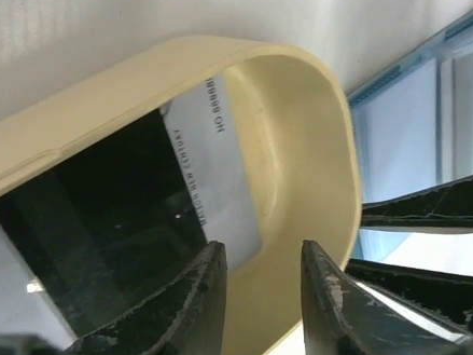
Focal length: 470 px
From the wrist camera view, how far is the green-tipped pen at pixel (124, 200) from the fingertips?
no green-tipped pen in view
Find the smooth cream oval tray. Give the pixel, then the depth in m.
(128, 85), 0.118 metres
